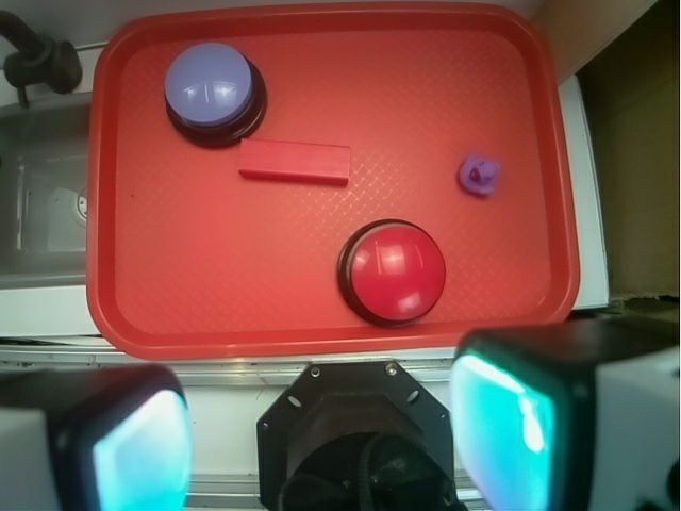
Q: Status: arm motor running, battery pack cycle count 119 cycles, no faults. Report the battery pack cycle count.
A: The battery pack cycle count is 119 cycles.
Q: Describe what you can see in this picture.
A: A red tray holds two dome-shaped push buttons, a red rectangular block and a small purple object. To the left is a grey sink with a dark faucet. Two gripper fingers with glowing teal and pale blue surfaces reach in from the bottom of the view.
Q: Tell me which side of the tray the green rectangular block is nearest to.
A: The rectangular block is red, not green; it's nearest the top side.
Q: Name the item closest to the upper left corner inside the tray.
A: A blue-purple dome push button
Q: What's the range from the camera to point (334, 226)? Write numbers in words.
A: two hundred ninety-six millimetres
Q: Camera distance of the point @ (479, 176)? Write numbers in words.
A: two hundred ninety-two millimetres
